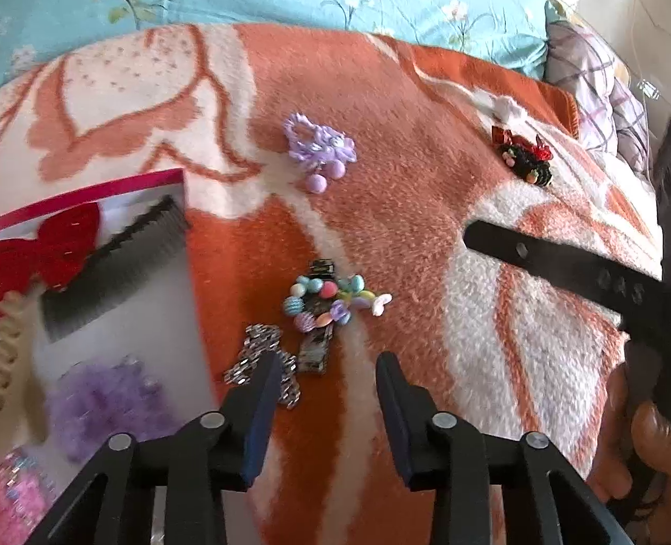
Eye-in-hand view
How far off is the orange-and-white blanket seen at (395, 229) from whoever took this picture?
10.2 in
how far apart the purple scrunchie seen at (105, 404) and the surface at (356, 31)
22.5 in
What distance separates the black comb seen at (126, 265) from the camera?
7.3 in
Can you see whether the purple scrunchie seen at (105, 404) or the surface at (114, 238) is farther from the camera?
the surface at (114, 238)
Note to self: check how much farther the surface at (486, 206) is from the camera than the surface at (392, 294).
2.3 in
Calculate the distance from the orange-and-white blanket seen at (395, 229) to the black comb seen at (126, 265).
8.2 in
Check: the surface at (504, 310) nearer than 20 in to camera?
yes
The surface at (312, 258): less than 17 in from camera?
yes
